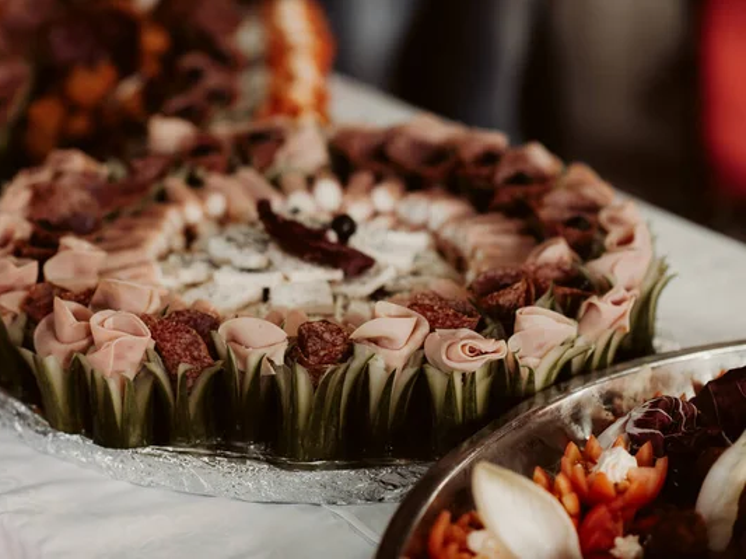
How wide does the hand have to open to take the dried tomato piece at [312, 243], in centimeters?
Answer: 2.0 centimeters.
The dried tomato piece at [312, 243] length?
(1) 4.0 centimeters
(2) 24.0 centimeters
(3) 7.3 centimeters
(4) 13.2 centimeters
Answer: (3)
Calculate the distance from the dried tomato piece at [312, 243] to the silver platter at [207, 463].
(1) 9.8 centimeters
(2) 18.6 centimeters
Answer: (2)
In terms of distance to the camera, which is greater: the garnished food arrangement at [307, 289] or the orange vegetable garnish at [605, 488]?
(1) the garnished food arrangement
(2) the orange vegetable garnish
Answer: (1)
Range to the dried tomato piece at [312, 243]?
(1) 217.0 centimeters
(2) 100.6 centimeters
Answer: (2)
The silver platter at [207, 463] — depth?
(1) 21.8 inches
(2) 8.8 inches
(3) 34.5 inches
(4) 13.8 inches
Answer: (3)
